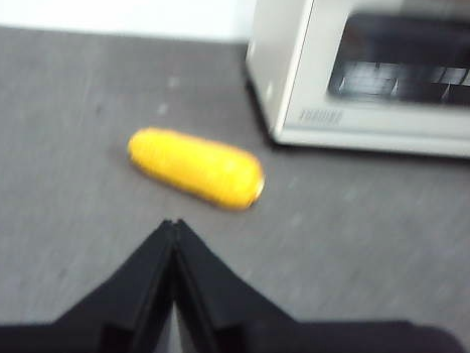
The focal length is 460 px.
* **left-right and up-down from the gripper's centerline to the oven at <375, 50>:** 0.179m right / 0.005m up
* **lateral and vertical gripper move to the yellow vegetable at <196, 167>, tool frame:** 0.020m right / 0.086m down
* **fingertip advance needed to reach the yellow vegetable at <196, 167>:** 0.255m
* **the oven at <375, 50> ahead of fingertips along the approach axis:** 0.306m
